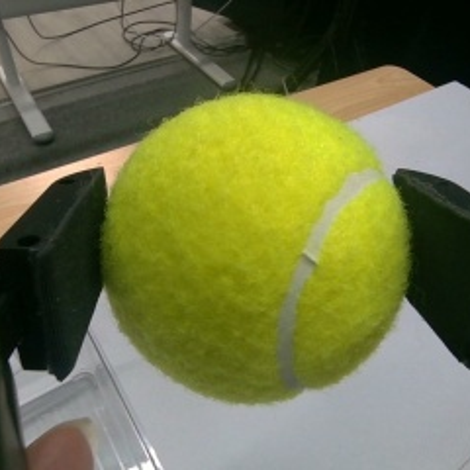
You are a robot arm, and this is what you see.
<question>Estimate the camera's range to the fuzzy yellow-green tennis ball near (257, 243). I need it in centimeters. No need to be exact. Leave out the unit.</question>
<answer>8</answer>
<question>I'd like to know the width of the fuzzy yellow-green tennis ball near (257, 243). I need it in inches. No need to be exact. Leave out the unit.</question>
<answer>3</answer>
